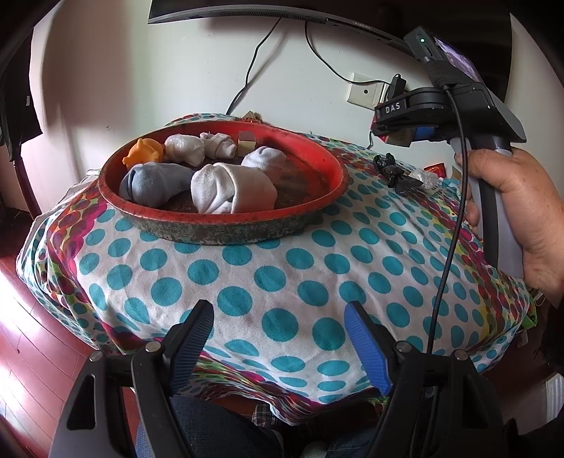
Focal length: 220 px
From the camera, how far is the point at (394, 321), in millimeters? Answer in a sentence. Seen from the camera, the point at (394, 321) lies at a depth of 150 mm.
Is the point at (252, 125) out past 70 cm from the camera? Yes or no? no
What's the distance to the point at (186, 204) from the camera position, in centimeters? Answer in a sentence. Relative to the camera, the point at (186, 204) sits at a depth of 22 cm.
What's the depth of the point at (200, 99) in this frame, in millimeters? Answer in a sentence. The estimated depth of the point at (200, 99) from the camera is 459 mm.
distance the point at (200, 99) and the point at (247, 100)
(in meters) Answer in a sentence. A straight line from the point at (200, 99) to the point at (247, 100) would be 0.13 m long.
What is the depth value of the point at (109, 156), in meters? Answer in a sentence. The point at (109, 156) sits 0.56 m from the camera.
